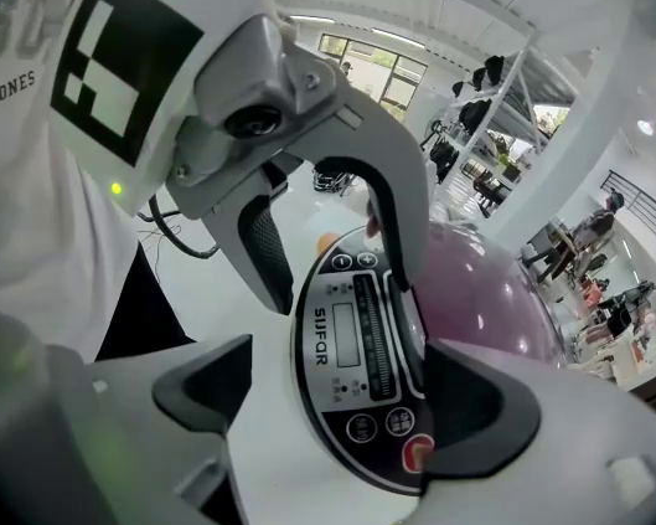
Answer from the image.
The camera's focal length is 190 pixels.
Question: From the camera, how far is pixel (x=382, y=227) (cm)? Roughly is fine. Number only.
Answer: 11

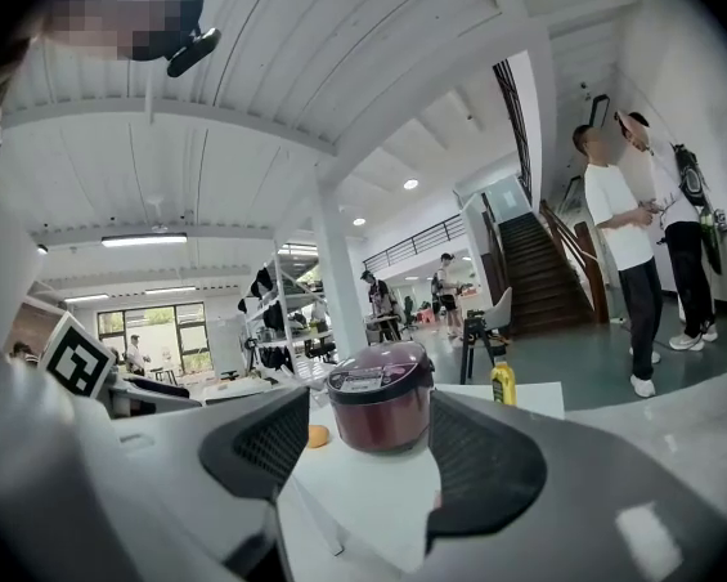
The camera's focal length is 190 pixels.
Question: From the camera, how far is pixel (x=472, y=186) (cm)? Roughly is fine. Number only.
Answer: 533

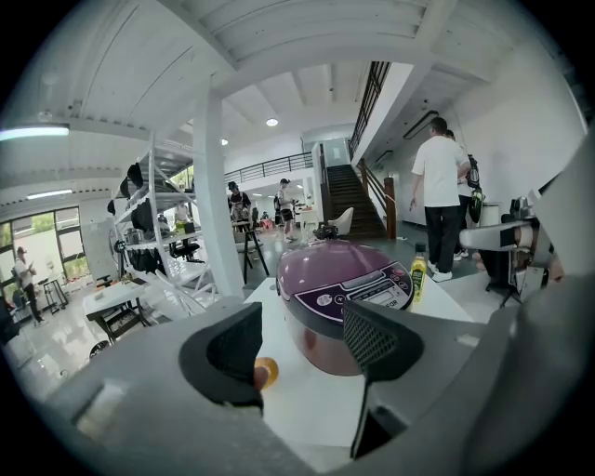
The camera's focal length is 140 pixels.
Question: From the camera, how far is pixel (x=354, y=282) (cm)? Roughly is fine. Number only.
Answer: 21

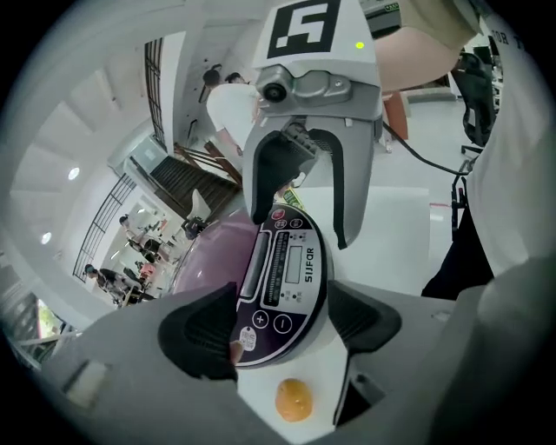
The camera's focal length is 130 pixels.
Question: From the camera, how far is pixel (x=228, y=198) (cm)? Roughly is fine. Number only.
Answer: 310

